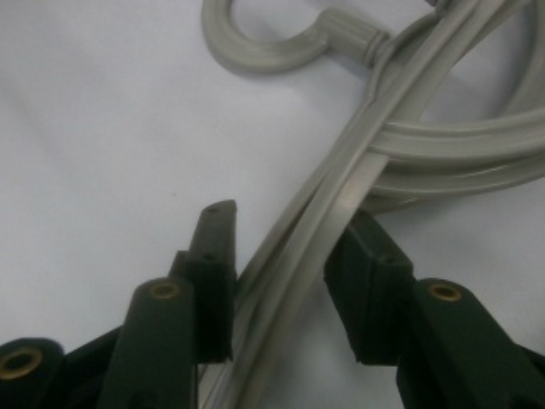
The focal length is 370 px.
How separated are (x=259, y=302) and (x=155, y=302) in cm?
2.8

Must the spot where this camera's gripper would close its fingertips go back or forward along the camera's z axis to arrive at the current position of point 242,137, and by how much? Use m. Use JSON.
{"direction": "forward", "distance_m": 0.030}

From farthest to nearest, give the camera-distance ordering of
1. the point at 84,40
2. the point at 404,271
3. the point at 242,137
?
the point at 84,40 > the point at 242,137 > the point at 404,271

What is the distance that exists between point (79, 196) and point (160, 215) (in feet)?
0.131

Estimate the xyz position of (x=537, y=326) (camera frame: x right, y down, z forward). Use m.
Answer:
(0.077, 0.036, 0.113)

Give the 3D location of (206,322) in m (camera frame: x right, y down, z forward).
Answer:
(-0.013, 0.024, 0.074)

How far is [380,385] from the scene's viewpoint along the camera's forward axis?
0.385ft

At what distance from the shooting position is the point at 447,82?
132 millimetres

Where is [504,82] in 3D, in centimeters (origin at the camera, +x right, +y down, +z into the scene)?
(7.7, -4.1, 12.9)

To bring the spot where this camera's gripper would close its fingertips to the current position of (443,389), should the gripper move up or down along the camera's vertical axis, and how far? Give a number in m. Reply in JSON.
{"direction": "down", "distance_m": 0.018}

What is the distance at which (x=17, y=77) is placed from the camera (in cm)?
17.0

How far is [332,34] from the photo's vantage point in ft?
0.444

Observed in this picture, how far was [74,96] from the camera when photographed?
162 millimetres

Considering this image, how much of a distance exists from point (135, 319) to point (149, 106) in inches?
4.52

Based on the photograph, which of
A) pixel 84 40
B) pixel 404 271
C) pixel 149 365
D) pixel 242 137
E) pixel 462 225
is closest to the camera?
pixel 149 365

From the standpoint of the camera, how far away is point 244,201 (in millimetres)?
137

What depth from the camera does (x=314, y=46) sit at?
5.42 inches

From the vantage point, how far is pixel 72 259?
0.146 metres

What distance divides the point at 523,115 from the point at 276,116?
8.2 cm

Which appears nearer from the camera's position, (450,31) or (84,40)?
(450,31)

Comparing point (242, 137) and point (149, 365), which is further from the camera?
point (242, 137)

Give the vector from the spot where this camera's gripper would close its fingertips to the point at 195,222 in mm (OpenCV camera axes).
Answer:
(-31, -2, 27)

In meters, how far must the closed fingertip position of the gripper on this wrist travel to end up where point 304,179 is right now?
0.030

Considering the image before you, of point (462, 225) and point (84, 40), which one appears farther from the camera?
point (84, 40)

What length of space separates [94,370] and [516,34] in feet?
0.520

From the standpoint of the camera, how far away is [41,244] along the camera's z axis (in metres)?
0.150
